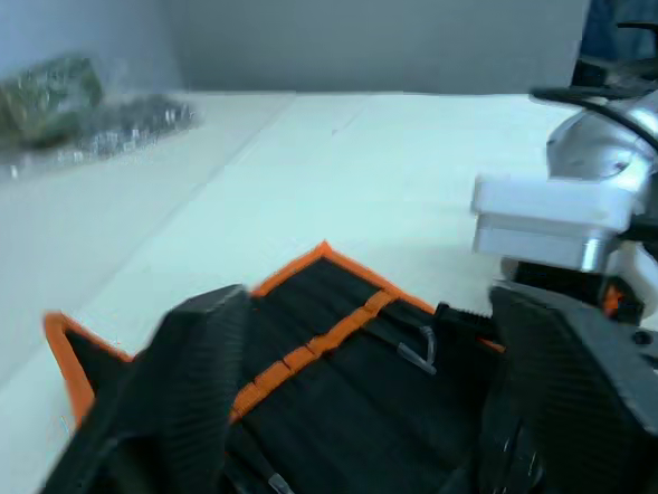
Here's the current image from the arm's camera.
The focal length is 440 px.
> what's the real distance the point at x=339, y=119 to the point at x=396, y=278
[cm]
35.5 centimetres.
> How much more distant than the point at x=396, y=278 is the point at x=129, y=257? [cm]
6.4 centimetres.
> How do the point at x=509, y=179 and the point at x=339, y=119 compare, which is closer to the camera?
The point at x=509, y=179.
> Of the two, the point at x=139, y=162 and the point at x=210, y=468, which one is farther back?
The point at x=139, y=162.
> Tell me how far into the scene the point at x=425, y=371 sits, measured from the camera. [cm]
22.7 centimetres.
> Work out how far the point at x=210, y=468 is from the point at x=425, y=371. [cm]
17.2 centimetres.
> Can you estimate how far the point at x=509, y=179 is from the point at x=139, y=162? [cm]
49.4 centimetres.
